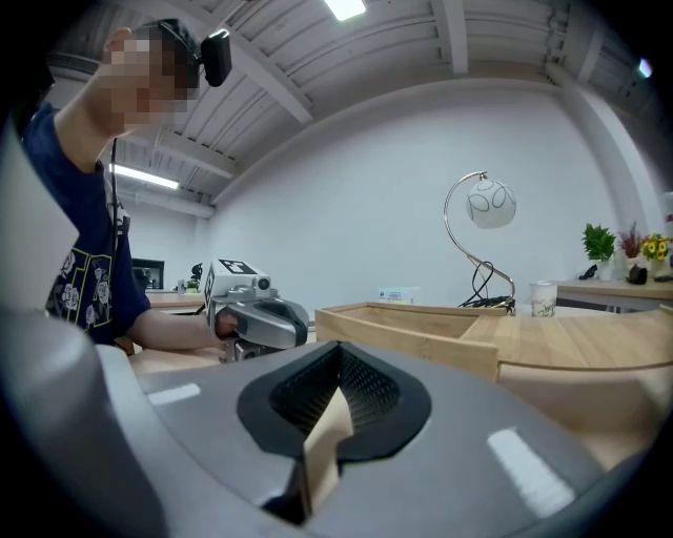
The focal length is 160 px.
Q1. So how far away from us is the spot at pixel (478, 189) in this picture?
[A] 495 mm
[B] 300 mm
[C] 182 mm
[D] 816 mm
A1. [B] 300 mm

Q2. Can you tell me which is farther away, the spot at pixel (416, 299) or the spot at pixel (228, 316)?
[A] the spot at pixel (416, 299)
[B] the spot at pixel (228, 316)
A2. [A] the spot at pixel (416, 299)

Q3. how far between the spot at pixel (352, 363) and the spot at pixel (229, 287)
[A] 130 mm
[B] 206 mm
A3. [B] 206 mm

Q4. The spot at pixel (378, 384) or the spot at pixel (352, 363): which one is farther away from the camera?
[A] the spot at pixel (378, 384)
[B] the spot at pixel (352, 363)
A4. [B] the spot at pixel (352, 363)

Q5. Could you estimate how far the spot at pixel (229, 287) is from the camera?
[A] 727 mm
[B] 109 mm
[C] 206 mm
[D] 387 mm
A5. [C] 206 mm

